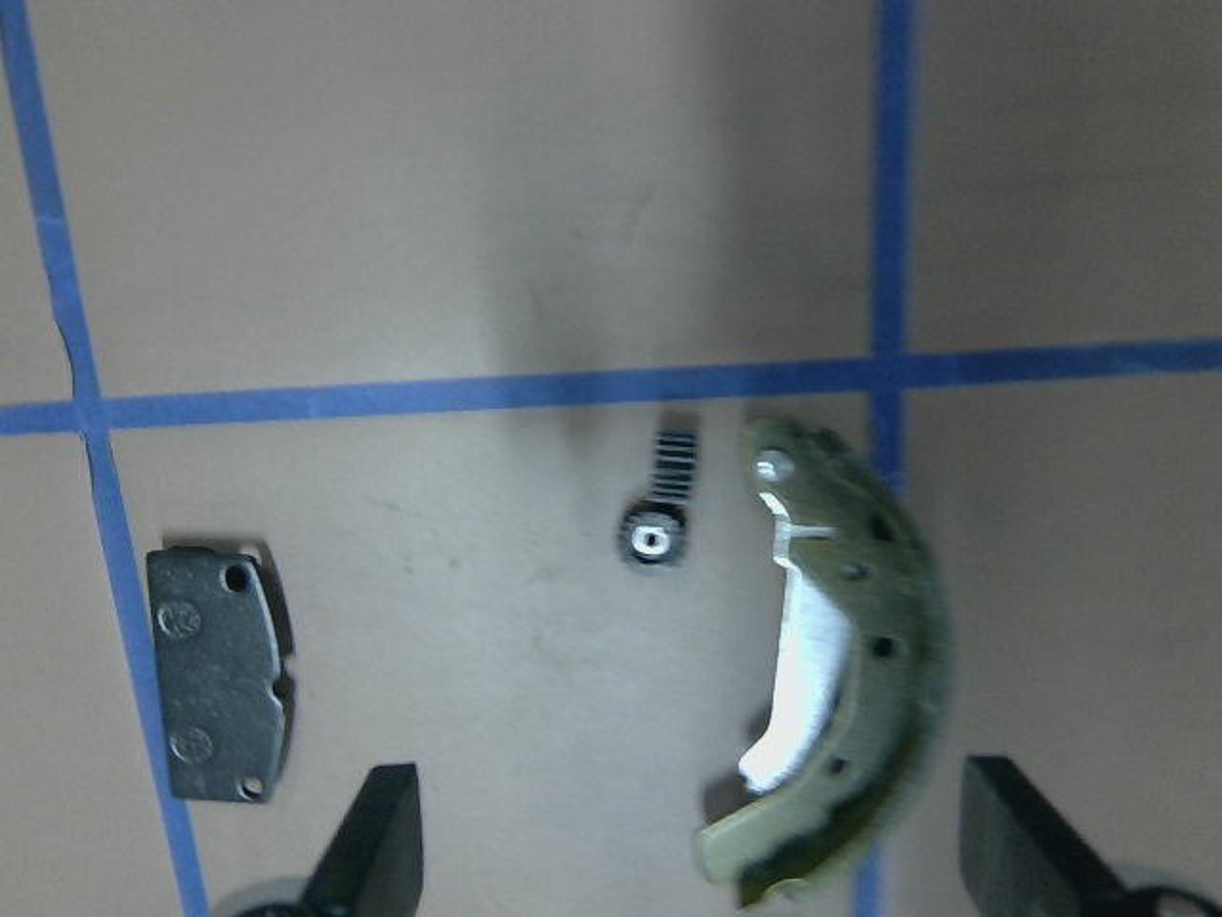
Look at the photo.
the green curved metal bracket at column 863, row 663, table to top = 3 cm
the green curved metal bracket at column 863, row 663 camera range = 25 cm
